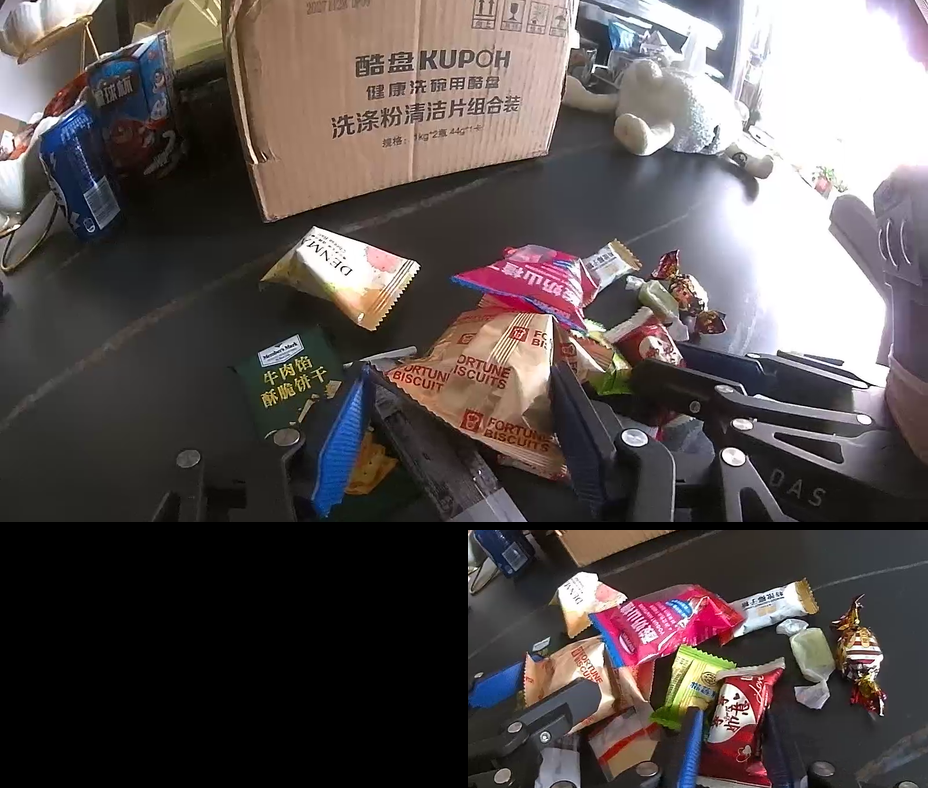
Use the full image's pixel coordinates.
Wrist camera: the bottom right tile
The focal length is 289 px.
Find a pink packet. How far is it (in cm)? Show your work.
Position in the image: (669, 628)
Opposite edges: (604, 642), (725, 601)
Apparent span = sqrt((725 - 604)^2 + (642 - 601)^2) = 128 px
Actual span: about 6.9 cm
Depth = focal length * actual span / apparent span = 289 * 6.9 / 128 = 15.6 cm
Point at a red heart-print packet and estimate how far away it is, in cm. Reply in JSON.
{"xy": [742, 731], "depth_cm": 10.9}
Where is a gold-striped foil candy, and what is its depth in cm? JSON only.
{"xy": [861, 654], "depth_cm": 11.9}
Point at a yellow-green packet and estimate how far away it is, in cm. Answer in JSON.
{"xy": [695, 685], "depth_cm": 13.5}
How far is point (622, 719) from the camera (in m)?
0.140
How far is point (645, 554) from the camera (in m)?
0.246
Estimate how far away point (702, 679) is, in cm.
13.6
